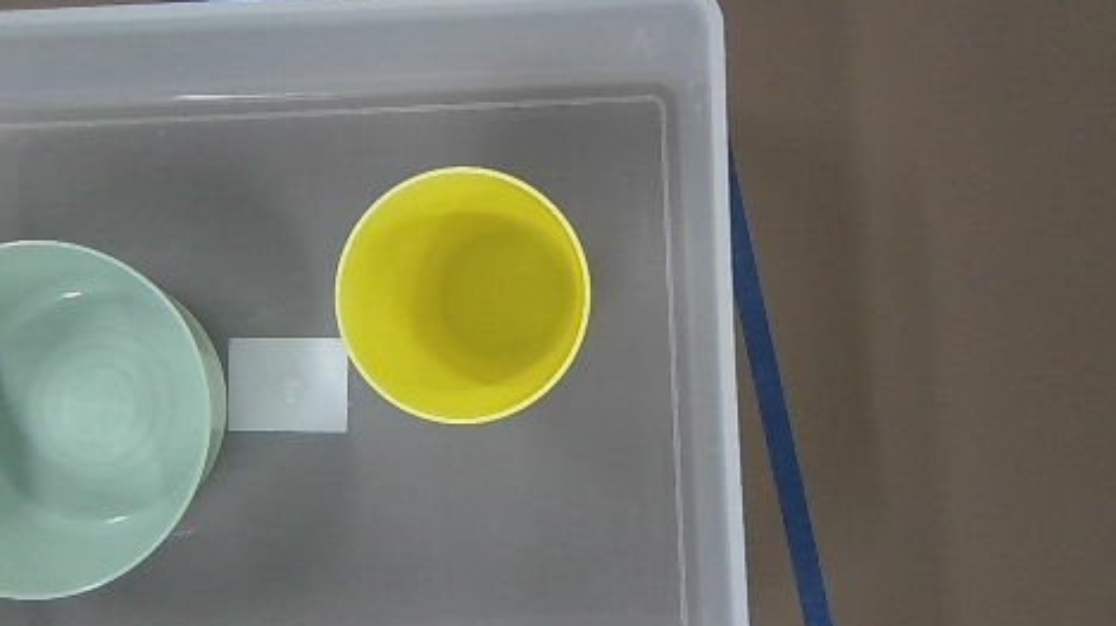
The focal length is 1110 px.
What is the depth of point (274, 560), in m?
0.409
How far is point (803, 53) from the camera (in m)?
0.413
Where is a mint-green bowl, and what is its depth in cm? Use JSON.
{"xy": [44, 391], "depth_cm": 41.0}
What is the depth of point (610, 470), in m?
0.407
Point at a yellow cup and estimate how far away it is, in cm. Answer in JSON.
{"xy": [462, 272], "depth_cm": 40.7}
